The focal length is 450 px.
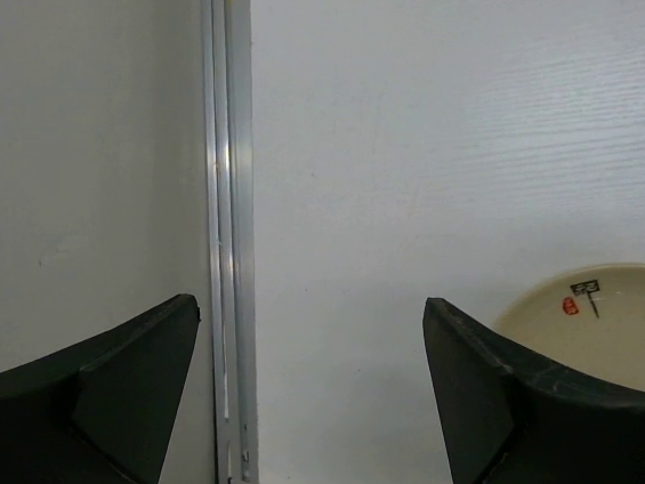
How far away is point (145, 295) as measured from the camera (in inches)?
14.14

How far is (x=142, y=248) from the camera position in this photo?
359 mm

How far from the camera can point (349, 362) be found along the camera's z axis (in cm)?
30.3

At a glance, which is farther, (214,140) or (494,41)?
(214,140)

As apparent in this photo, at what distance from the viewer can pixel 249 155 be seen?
0.37m

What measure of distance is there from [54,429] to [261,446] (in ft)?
0.95

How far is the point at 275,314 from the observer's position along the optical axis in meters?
0.33

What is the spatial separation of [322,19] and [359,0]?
29 mm

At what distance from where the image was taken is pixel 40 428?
6.9 cm

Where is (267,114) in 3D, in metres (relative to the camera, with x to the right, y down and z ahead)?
(-0.041, -0.095, 0.340)

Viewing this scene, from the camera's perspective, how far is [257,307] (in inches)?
13.39

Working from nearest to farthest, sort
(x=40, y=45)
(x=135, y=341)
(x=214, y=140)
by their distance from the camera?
1. (x=135, y=341)
2. (x=40, y=45)
3. (x=214, y=140)

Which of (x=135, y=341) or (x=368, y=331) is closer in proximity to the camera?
(x=135, y=341)

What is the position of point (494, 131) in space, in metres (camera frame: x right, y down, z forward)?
(0.101, -0.064, 0.263)

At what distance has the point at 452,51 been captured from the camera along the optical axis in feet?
0.91

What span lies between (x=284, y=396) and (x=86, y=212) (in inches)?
7.64

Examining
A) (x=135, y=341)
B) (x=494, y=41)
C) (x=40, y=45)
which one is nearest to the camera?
(x=135, y=341)

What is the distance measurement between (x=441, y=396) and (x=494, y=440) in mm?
40

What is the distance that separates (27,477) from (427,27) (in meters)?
0.30

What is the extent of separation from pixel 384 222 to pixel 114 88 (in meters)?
0.23

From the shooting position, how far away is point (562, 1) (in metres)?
0.25

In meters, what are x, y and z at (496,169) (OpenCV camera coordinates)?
(0.101, -0.042, 0.262)

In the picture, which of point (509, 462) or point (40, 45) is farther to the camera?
point (40, 45)
